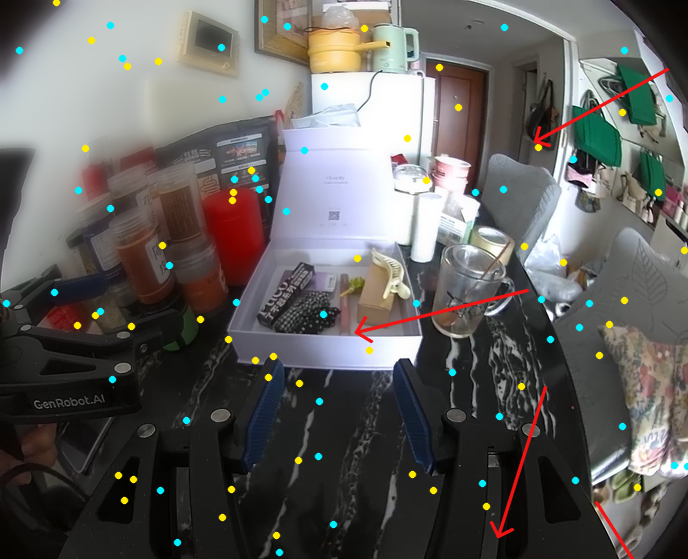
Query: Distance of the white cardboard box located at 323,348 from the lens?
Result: 29.1 centimeters
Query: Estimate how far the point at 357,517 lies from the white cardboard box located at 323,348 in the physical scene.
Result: 18.5 centimeters
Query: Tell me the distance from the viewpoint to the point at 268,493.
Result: 19.4 centimeters
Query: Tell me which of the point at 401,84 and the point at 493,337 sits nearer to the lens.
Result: the point at 493,337
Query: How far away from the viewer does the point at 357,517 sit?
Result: 17.7 centimeters
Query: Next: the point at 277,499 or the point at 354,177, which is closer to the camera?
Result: the point at 277,499
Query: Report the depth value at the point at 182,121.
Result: 40.6 centimeters
